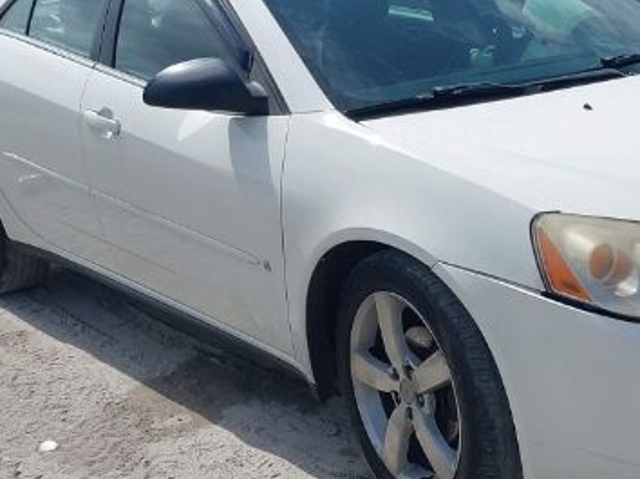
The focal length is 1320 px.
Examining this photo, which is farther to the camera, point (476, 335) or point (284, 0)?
point (284, 0)

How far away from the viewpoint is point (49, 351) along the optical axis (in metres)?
5.47

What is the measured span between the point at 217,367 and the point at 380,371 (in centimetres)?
148

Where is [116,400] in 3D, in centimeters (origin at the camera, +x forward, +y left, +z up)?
(488, 73, -58)

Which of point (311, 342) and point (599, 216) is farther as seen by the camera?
point (311, 342)

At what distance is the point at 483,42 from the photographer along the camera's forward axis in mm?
4191

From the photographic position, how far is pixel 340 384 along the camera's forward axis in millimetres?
3884

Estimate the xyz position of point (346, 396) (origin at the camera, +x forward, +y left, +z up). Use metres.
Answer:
(3.85, -0.08, -0.46)

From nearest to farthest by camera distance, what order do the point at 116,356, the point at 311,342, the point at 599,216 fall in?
1. the point at 599,216
2. the point at 311,342
3. the point at 116,356

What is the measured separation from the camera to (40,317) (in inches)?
232

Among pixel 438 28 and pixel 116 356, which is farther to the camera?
pixel 116 356

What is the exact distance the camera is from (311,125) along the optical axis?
152 inches

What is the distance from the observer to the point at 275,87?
13.1ft

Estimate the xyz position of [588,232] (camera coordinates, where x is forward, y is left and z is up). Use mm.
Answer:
(3089, -638, 17)

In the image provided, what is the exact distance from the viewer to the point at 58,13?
5.35 metres

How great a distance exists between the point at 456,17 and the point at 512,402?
156cm

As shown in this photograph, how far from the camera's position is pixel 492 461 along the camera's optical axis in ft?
10.8

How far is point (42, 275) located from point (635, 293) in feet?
12.2

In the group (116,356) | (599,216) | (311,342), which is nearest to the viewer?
(599,216)

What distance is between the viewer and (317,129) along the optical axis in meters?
3.82

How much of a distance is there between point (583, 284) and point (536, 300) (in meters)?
0.12

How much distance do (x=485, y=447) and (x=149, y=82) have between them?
5.57 feet

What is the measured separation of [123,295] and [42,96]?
0.85 meters
